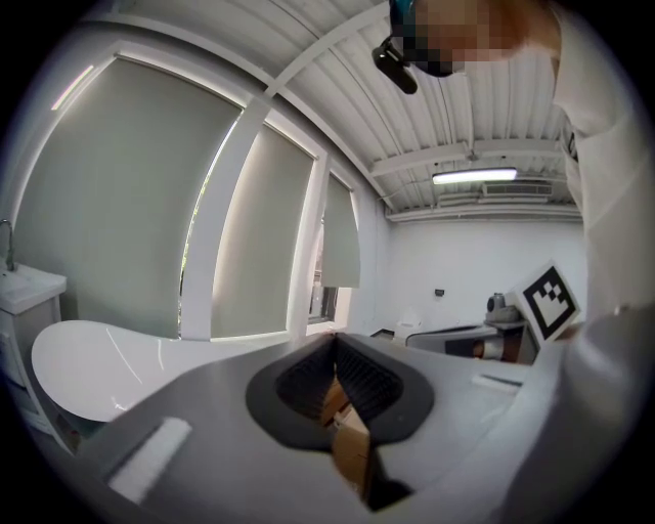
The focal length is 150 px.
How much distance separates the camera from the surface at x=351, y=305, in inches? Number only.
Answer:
86.5
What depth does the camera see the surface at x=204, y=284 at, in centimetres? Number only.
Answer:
84.4
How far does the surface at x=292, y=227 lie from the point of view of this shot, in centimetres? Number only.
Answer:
158.5
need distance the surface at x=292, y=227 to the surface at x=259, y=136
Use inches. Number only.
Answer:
39.4
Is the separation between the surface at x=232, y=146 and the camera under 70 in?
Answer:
Yes
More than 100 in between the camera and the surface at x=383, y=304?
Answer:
Yes
